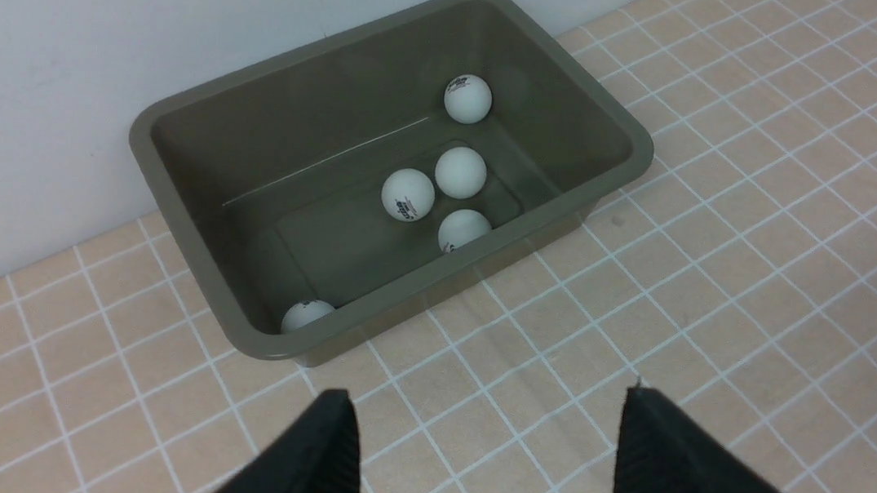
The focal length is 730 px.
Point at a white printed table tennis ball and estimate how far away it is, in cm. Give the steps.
Location: (406, 195)
Opposite edges: (381, 195), (434, 195)
Size in pixels = 434 - 381 = 53 px
True size ~ 3.9 cm
Depth = focal length * true size / size in pixels = 730 * 3.9 / 53 = 53.7 cm
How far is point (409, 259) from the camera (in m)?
0.55
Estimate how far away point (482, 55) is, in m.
0.62
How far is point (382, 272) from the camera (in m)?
0.54
